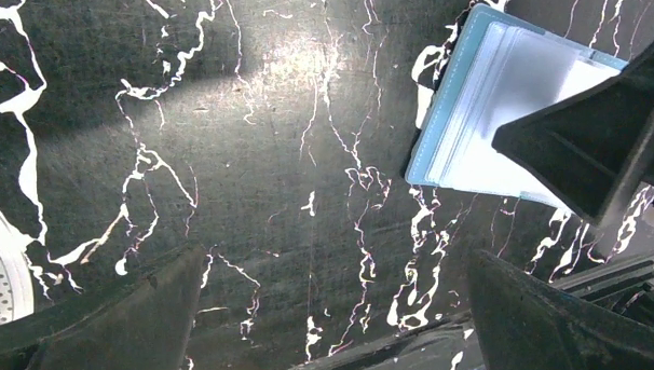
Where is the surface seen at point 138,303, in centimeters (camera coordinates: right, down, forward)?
(-4.2, 2.7, 10.5)

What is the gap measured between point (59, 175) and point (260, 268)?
0.375ft

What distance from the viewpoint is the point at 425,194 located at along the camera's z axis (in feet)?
0.970

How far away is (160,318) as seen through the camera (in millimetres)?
117

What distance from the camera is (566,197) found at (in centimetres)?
21.9

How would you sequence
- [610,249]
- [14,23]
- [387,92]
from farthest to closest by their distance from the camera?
[610,249], [387,92], [14,23]

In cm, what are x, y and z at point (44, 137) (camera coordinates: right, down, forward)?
(-11.4, -1.9, 19.1)

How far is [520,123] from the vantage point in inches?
9.50

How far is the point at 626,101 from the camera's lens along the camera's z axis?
0.197 meters

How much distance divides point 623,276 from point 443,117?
34.4 centimetres

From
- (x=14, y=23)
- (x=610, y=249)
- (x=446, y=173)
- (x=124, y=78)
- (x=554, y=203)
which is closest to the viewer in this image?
(x=14, y=23)

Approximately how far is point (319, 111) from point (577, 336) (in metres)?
0.176

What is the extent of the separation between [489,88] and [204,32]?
0.156m

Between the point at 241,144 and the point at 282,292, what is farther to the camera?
the point at 282,292

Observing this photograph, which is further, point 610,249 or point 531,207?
point 610,249

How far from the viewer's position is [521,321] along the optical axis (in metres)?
0.103

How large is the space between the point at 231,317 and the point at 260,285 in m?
0.027

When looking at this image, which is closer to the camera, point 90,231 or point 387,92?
point 90,231

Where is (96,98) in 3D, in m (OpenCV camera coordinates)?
(-0.093, -0.035, 0.192)

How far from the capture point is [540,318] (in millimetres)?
94

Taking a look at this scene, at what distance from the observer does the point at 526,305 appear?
3.97 inches

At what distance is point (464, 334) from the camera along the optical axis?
15.81 inches

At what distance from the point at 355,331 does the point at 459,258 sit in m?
0.093
